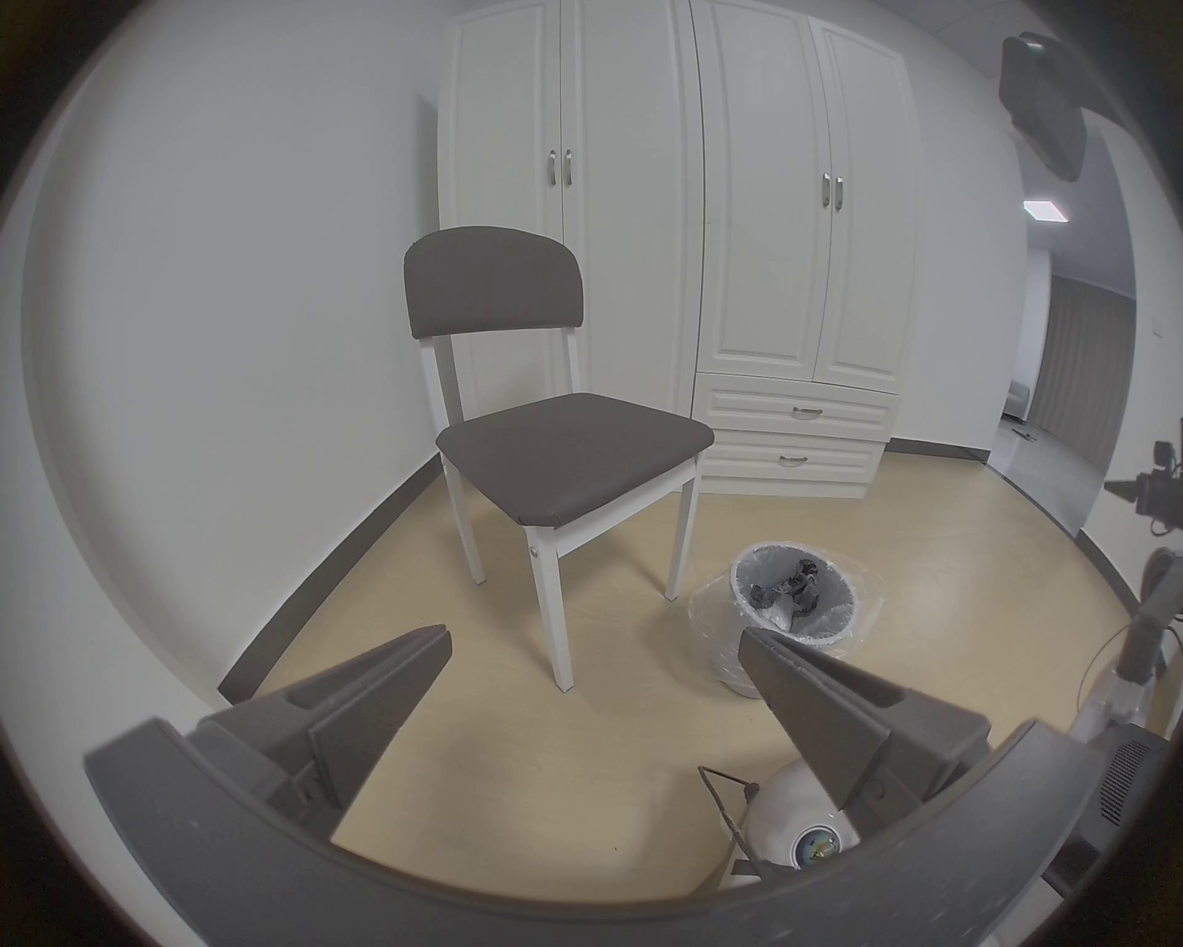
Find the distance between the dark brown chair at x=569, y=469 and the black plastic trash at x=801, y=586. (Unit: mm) About 460 mm.
